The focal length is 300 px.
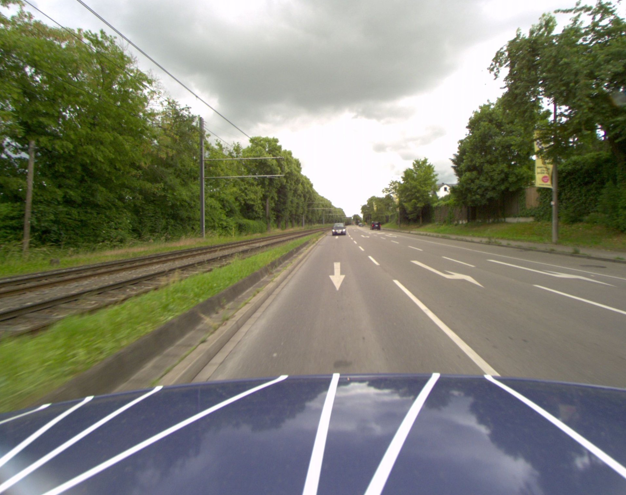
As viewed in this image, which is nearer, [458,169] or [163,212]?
[163,212]

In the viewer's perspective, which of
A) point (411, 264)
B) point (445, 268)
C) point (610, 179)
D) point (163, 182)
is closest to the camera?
point (445, 268)

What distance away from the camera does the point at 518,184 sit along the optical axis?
25157mm

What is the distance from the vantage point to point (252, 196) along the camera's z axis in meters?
39.7

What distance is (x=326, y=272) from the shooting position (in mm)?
10248

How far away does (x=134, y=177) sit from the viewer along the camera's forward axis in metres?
21.8

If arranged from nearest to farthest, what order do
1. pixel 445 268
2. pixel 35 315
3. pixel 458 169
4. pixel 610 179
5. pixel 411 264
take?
1. pixel 35 315
2. pixel 445 268
3. pixel 411 264
4. pixel 610 179
5. pixel 458 169

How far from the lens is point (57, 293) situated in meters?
8.76

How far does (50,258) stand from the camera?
15442mm

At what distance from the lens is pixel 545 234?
19.1 metres

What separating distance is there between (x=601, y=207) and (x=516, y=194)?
37.4ft

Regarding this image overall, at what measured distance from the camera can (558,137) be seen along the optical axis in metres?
14.7

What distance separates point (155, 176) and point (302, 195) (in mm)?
50409

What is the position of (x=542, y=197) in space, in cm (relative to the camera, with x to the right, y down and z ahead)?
(1845, -397, 2196)

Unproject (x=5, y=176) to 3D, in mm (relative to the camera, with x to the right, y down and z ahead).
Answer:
(-13431, -3200, 14025)

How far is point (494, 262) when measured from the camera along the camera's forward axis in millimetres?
10676

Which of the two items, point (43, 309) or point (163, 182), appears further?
point (163, 182)

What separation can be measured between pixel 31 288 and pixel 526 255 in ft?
61.7

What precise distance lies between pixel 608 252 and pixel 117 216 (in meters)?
26.6

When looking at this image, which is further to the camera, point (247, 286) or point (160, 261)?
point (160, 261)

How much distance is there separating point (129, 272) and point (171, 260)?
4718 mm

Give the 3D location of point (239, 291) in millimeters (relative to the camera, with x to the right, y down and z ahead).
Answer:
(-1475, 877, 6299)

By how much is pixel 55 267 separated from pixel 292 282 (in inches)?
395
